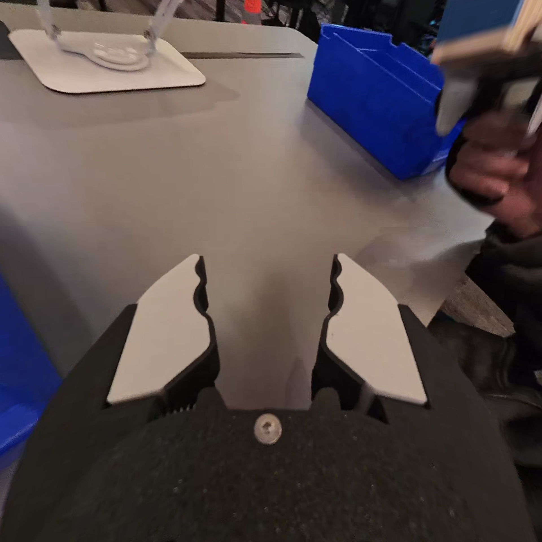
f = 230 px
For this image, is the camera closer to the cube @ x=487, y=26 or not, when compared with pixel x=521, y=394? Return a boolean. true
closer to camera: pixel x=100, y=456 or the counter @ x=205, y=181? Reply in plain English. It looks like pixel x=100, y=456 is nearer.
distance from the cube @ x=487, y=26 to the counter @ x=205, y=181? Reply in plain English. Around 24.7 centimetres, point to point.
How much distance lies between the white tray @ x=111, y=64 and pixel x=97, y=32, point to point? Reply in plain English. roughly 13.0 centimetres
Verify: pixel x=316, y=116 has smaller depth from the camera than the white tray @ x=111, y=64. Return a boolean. false
